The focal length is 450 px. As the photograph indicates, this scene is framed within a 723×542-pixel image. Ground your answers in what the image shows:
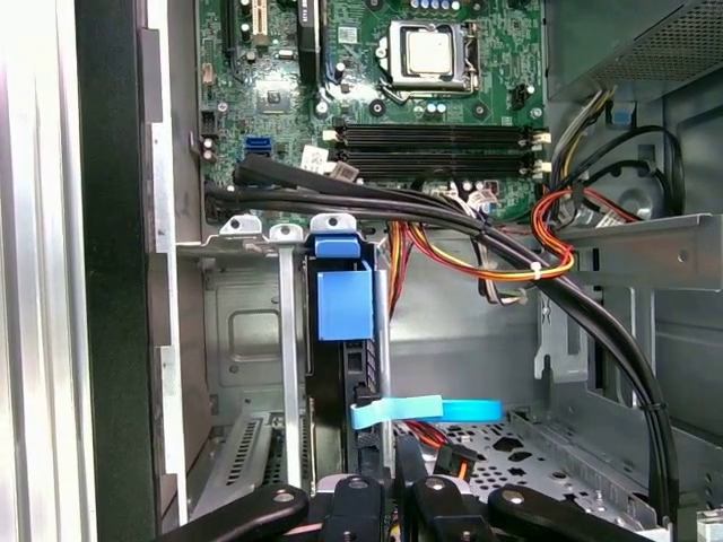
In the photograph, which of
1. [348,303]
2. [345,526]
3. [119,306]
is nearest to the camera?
[345,526]

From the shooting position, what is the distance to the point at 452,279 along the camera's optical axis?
13.44 inches

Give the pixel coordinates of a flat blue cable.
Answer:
[423, 411]

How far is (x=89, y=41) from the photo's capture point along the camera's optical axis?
0.14m

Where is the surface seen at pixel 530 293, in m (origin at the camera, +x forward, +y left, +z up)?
(0.337, -0.127, -0.012)

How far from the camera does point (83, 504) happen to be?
0.31 metres

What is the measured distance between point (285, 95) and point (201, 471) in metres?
0.24

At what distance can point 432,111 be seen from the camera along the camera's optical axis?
1.040ft

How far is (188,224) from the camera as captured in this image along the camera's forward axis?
0.27 meters

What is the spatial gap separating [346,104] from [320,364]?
208mm

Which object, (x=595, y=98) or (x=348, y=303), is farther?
(x=595, y=98)

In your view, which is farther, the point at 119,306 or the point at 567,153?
the point at 567,153

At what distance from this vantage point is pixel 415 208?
0.25 m

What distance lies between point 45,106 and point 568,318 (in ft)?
1.25

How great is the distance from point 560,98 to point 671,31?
0.10m

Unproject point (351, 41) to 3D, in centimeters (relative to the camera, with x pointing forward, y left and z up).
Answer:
(31.4, 0.7, 16.7)

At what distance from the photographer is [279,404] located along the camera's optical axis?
0.32 metres

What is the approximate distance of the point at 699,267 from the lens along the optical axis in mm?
205
